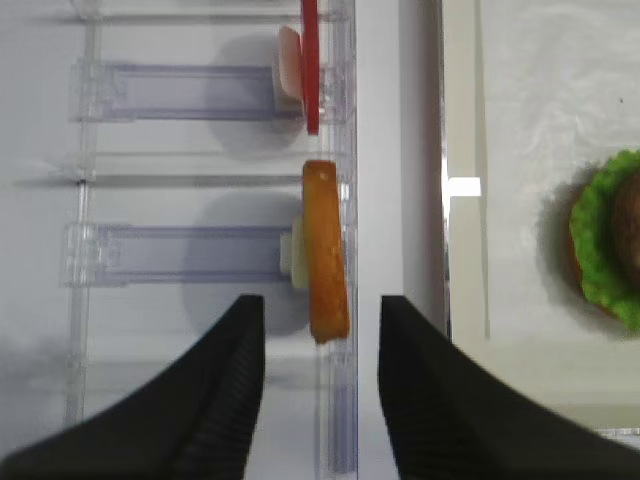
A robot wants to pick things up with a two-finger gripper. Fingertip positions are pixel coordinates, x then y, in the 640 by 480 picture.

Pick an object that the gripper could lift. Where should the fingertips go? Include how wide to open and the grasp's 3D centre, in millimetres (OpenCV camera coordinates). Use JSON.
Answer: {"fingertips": [[284, 255], [362, 249]], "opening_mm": 40, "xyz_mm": [1, 18, 253]}

